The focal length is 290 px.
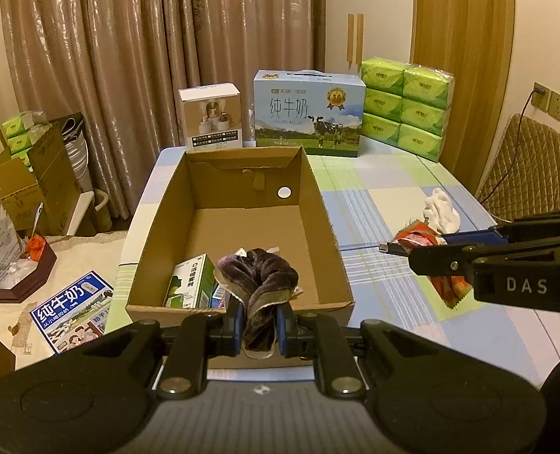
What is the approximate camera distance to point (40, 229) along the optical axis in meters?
0.859

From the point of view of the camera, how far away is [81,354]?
60 millimetres

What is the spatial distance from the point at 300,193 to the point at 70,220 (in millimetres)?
1085

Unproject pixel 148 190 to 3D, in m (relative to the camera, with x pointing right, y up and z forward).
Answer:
(-0.302, 0.085, 0.622)

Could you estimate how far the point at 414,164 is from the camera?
0.743m

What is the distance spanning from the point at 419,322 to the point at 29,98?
2.084 meters

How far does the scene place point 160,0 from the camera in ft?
3.391

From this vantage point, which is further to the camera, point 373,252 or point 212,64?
point 212,64

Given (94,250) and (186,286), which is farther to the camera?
(94,250)

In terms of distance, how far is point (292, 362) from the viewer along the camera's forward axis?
317 millimetres

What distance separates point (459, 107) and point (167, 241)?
1.020m

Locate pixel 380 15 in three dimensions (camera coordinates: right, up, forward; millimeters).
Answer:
(365, 743, 785)

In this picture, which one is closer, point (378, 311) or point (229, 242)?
point (378, 311)

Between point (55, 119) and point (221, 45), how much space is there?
1070 mm

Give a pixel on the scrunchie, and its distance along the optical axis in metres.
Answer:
[258,271], 0.154 metres

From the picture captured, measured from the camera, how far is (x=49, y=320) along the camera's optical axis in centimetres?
50.0

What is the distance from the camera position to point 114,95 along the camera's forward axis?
1.293 meters

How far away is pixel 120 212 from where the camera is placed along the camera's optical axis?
66.14 inches

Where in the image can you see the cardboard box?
(320, 213)
